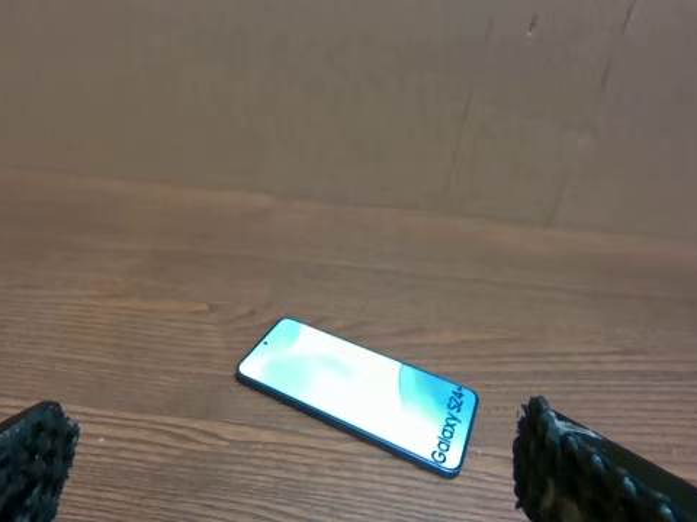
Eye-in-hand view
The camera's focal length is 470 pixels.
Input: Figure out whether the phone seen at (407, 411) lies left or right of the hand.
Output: right
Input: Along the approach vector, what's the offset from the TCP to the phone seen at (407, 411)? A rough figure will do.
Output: ~7 in
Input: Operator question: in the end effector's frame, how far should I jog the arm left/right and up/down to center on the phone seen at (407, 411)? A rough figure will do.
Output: right by 3 in and down by 6 in
